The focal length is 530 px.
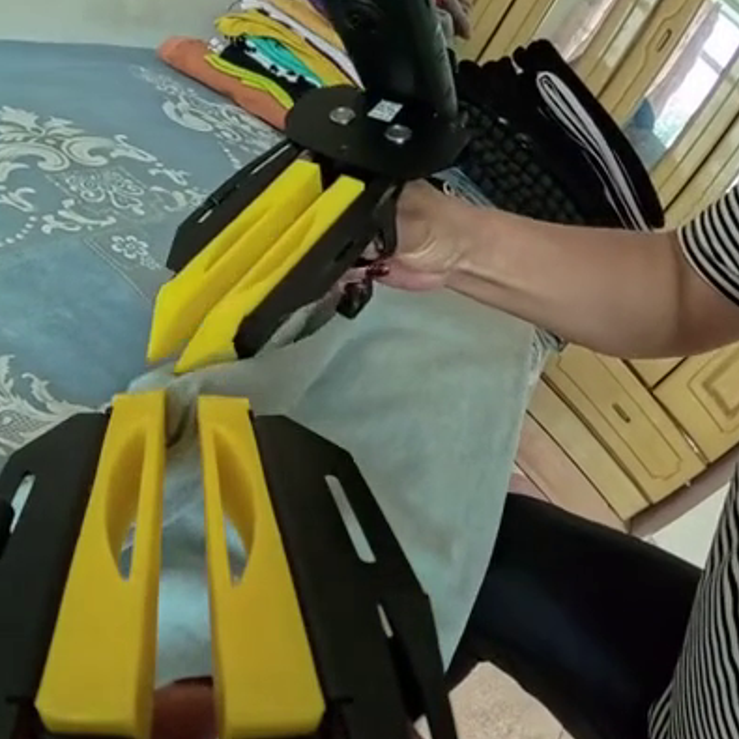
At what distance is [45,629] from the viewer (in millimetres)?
57

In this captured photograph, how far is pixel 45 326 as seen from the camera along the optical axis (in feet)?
1.080

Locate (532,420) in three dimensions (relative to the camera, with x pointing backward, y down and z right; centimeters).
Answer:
(-188.9, 16.6, 58.5)

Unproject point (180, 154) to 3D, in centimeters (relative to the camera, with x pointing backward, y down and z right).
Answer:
(-63.9, -29.1, -23.2)

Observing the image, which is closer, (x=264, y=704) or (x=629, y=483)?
(x=264, y=704)

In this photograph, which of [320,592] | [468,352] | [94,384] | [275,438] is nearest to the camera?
[320,592]

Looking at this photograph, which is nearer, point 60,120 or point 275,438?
point 275,438

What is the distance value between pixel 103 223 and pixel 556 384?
1656 mm

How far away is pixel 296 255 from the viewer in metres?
0.186

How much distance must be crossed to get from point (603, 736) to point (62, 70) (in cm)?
106.8

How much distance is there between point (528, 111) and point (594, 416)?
1279 mm

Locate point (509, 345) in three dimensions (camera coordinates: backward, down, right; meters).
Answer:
(-0.753, -0.035, 0.198)

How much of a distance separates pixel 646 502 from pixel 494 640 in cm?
173.0

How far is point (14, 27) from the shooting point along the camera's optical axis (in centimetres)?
63.5

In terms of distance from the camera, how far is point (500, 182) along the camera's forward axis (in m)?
0.817

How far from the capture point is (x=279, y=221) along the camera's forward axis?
7.82 inches

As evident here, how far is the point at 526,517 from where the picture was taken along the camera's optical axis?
487 millimetres

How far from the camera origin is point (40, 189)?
0.430m

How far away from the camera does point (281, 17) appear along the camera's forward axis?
32.11 inches

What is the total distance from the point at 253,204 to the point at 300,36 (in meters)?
0.802

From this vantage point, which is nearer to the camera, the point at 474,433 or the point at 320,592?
the point at 320,592

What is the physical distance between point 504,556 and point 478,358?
0.266m

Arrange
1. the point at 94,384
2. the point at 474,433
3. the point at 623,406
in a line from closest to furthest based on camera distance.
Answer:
the point at 94,384
the point at 474,433
the point at 623,406
